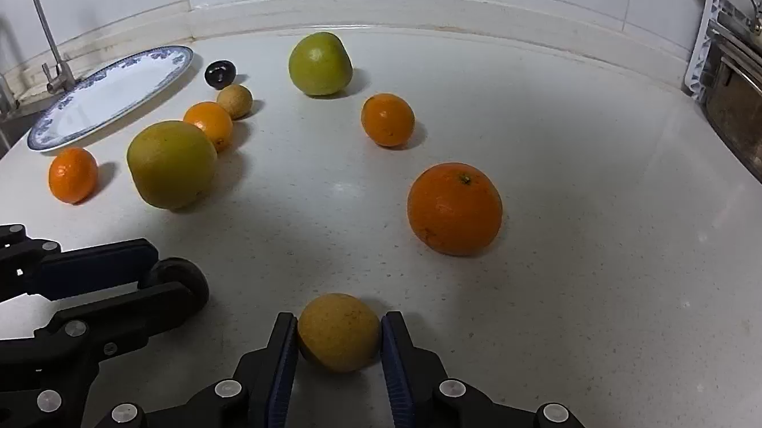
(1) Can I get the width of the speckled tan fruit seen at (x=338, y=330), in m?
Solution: 0.028 metres
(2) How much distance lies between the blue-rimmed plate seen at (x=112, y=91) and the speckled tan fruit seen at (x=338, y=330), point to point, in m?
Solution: 0.402 metres
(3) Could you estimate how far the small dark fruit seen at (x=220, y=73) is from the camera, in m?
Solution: 0.276 metres
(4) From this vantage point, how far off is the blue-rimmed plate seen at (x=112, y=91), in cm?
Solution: 33.6 centimetres
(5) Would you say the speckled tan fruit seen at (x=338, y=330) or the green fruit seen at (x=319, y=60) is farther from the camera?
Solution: the green fruit
